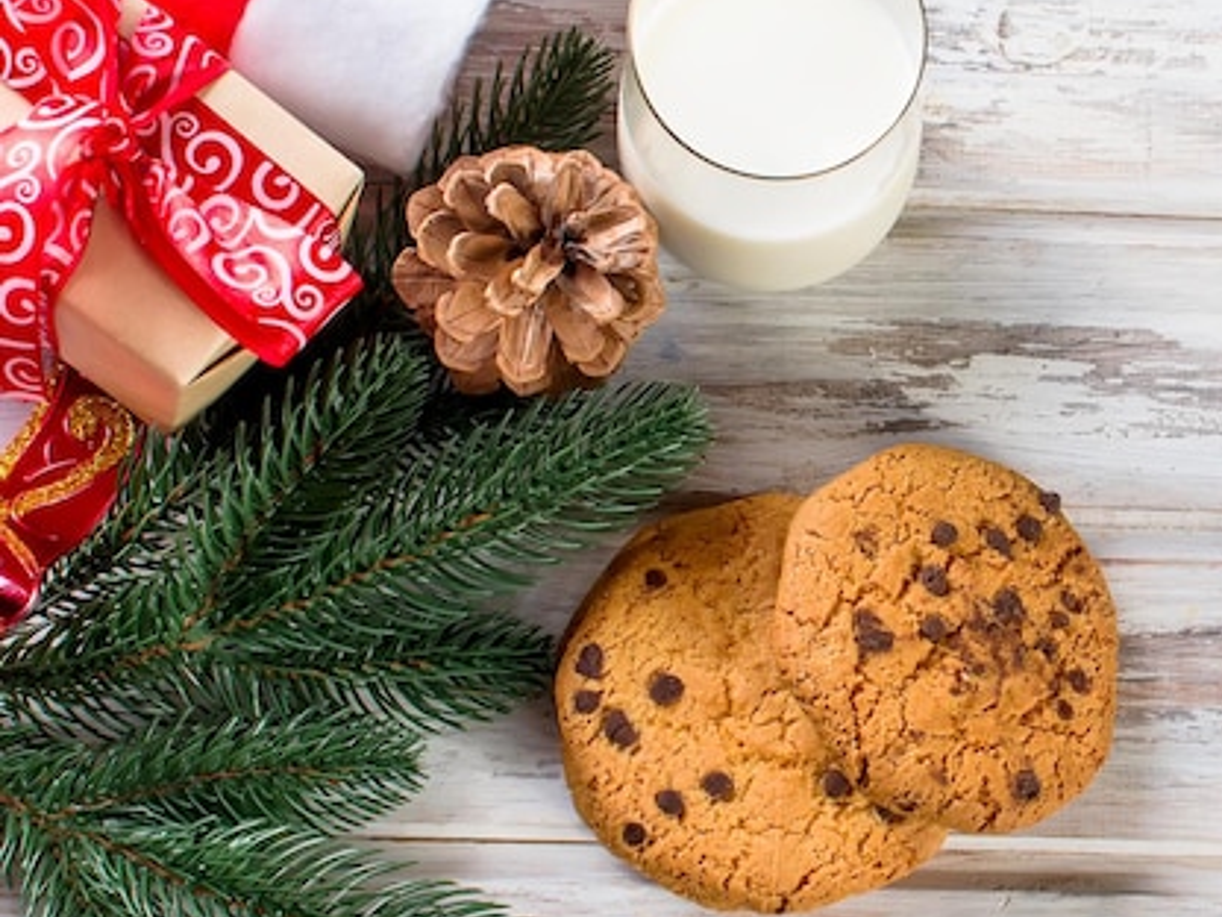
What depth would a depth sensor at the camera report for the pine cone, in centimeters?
58.5 cm.
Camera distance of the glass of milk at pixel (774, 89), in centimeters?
62.1 cm.
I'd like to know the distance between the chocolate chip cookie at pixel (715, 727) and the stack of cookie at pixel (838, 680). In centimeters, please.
3.4 cm.
